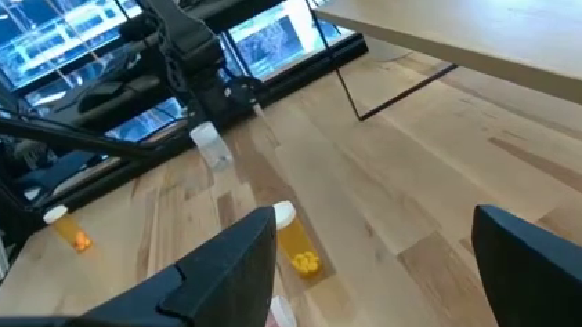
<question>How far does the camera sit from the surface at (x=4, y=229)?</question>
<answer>739mm</answer>
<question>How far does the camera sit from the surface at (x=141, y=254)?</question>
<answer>529mm</answer>
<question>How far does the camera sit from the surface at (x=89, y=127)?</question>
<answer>1068mm</answer>
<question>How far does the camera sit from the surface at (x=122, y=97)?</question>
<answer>1063mm</answer>
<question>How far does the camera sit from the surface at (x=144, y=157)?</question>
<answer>756mm</answer>
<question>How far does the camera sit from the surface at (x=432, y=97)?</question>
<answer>515mm</answer>
